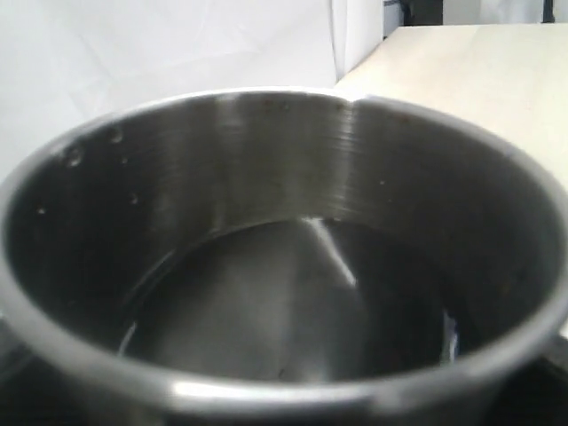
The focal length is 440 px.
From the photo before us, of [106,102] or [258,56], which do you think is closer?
[106,102]

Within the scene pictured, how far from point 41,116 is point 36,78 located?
0.031 metres

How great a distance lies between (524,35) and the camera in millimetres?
738

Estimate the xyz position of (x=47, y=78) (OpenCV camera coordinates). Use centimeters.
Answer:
(-19.4, -9.5, 36.5)

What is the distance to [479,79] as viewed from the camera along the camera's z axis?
0.645 meters

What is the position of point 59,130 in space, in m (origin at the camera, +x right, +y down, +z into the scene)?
(-0.193, -0.055, 0.382)

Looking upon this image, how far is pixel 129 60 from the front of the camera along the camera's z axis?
1.401 feet

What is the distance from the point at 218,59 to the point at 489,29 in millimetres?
540

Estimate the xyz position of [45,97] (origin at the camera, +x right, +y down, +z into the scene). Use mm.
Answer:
(-196, -80, 366)

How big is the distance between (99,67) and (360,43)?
0.533m

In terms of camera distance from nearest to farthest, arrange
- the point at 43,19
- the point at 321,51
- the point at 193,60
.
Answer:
1. the point at 43,19
2. the point at 193,60
3. the point at 321,51

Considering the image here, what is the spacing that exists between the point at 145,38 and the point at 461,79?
1.515 feet

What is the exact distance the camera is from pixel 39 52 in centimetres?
35.6

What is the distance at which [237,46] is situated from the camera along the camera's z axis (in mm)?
551

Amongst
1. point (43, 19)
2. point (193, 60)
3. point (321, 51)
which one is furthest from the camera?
point (321, 51)

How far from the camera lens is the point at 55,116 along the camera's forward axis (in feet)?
1.235

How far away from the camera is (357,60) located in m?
0.807

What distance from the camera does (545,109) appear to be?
539 mm

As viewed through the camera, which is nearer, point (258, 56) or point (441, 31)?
point (258, 56)

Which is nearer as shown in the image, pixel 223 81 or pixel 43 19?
pixel 43 19

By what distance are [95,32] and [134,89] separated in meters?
0.063

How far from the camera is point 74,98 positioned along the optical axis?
38.8cm

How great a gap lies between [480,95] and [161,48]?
0.424 m
